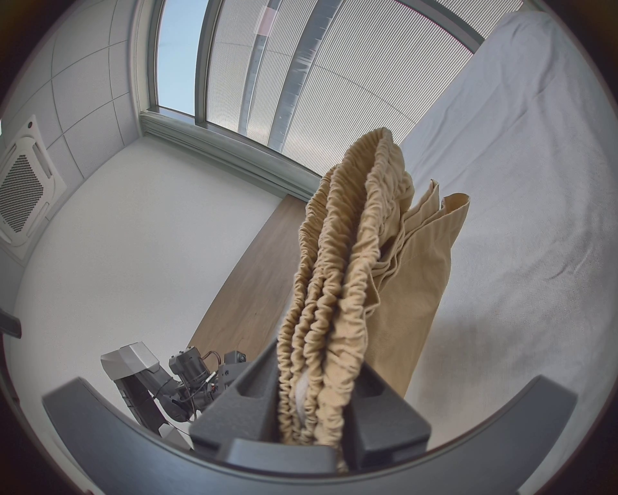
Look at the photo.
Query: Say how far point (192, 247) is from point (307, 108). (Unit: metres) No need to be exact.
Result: ~1.24 m
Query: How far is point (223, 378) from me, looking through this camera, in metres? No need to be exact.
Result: ~0.18 m
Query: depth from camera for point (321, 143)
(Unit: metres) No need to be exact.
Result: ~1.11 m
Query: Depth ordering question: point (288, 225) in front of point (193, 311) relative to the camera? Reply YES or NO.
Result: NO
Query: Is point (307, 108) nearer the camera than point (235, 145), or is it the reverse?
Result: point (307, 108)
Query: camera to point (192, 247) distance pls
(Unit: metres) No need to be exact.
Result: ~1.00 m
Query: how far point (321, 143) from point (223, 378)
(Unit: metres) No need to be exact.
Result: ~1.34 m
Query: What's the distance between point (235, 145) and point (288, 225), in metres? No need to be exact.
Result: ~0.79 m
